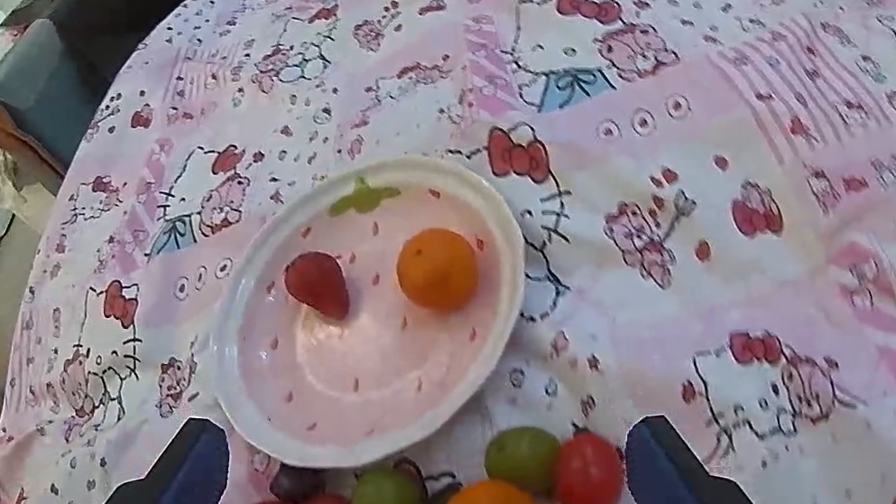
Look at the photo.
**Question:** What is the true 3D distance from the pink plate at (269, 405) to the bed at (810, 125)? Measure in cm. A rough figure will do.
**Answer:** 34 cm

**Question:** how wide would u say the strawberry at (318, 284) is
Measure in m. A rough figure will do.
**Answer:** 0.04 m

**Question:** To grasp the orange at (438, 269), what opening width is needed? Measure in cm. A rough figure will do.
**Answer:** 4 cm

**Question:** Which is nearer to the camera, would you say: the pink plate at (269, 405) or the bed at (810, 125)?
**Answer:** The bed

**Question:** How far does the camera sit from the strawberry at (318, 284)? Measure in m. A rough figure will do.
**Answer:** 0.33 m

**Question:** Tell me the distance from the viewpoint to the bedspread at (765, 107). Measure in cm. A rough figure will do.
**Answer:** 25 cm

